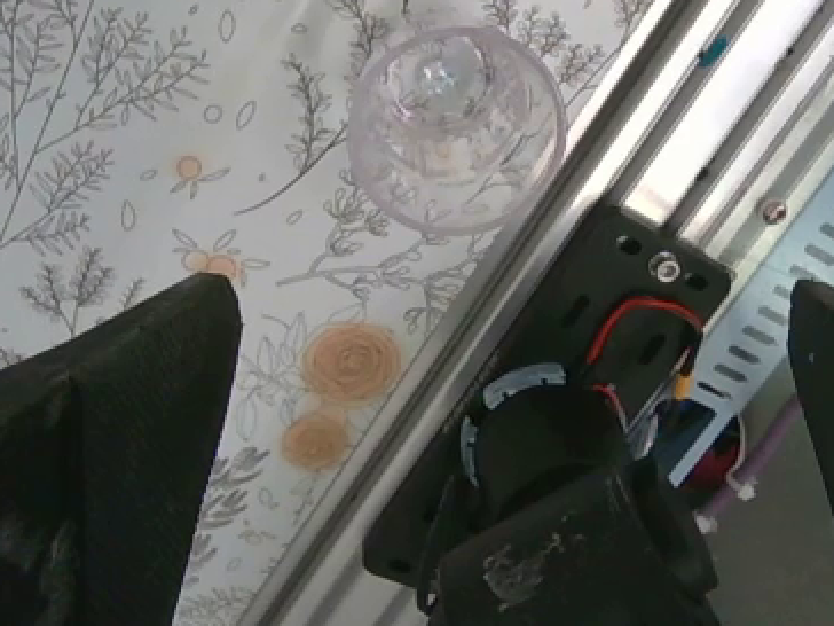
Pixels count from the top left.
Q: Suppose I mirror this picture across its horizontal axis. Would the floral table cloth at 14,157 then appear on the left or right? Format: JSON
A: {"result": "left"}
Q: Which side should I shove the floral table cloth at 14,157 from, right or left, so it slides out of the frame across the closer side edge? Format: JSON
A: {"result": "right"}
